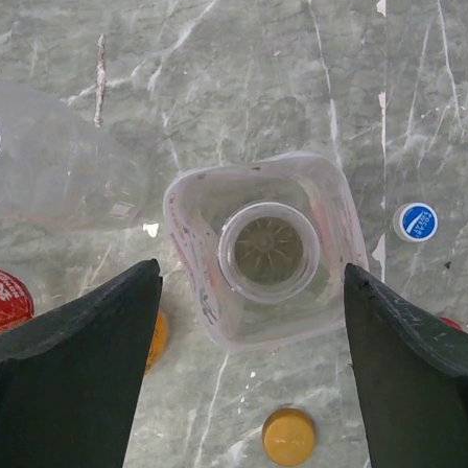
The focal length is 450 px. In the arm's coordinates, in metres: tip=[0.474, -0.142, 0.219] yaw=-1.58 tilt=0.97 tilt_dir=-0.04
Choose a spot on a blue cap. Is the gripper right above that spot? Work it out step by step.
Blue cap: pixel (416, 216)
Where the gripper would land: (250, 264)
Gap right in the picture ≈ 0.124 m
Gap up in the picture ≈ 0.037 m
Picture right, in the arm's axes = (cos(yaw), sin(yaw)) = (cos(-1.58), sin(-1.58)) = (-0.009, -1.000)
Picture up, in the arm's axes = (-sin(yaw), cos(yaw)) = (1.000, -0.009)
Move = gap right × picture right + gap up × picture up = 0.124 × (-0.009, -1.000) + 0.037 × (1.000, -0.009) = (0.036, -0.124) m
Goal = tip + move = (0.474, -0.142) + (0.036, -0.124) = (0.510, -0.266) m
Length of the move = √(0.036² + (-0.124)²) = 0.129 m
Lined up (within 0.02 m)? 0.129 ≥ 0.02, so no
